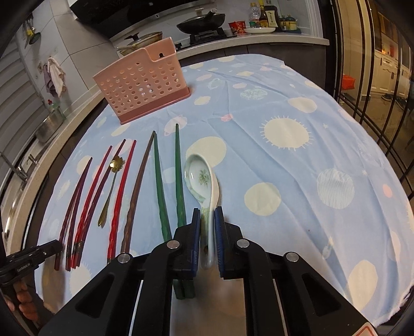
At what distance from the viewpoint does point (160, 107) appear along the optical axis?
323 millimetres

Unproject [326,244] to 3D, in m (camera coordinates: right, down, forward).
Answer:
(0.099, 0.059, 0.097)

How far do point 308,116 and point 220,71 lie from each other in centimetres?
30.7

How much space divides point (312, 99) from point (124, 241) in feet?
1.169

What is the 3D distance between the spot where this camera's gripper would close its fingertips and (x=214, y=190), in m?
0.028

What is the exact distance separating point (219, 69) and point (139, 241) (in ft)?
1.545

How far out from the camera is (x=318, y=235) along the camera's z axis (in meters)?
0.105

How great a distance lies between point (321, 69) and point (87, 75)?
1467 millimetres

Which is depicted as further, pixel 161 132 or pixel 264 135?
pixel 161 132

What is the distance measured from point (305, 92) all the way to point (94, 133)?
1.778 feet

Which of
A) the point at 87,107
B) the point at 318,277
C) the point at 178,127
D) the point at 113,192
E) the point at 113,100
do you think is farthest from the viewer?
the point at 87,107

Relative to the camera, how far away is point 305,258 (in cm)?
9.7

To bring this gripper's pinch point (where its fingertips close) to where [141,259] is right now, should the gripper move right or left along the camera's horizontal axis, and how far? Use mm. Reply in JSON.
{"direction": "left", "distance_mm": 33}

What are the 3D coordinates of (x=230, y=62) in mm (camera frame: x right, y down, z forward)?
(73, -358, 424)

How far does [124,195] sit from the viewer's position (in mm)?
191

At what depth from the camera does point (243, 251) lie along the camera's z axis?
6.9 cm

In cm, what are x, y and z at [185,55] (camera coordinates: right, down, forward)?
(-10.9, -58.6, 63.4)

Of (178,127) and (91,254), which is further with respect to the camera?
(178,127)

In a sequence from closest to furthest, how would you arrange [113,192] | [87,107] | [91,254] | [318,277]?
[318,277] → [91,254] → [113,192] → [87,107]

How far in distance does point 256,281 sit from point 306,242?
85mm

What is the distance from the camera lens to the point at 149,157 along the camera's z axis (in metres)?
0.223

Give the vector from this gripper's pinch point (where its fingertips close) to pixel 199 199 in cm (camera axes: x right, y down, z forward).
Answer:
(-0.9, -1.2, 2.5)

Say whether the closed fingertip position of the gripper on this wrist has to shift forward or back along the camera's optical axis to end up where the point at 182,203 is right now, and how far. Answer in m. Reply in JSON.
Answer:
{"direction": "forward", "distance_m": 0.031}

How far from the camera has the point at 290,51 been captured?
0.593 m

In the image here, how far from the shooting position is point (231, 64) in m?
0.415

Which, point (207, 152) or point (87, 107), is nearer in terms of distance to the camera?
point (207, 152)

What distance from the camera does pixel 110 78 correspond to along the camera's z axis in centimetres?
24.6
